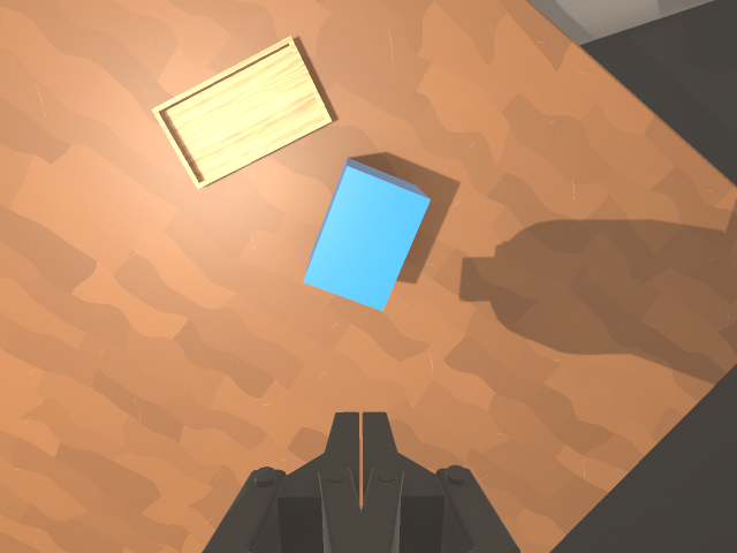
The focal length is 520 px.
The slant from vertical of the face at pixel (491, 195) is 90°.
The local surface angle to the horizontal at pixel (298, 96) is 0°.
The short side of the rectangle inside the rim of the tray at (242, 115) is 2 inches.
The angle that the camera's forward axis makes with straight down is 17°.
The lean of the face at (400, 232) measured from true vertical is 90°.
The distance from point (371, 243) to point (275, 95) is 5 inches.
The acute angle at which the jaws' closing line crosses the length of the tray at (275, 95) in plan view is 26°.
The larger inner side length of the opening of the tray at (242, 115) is 4 inches.
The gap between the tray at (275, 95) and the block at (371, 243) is 1 inch.
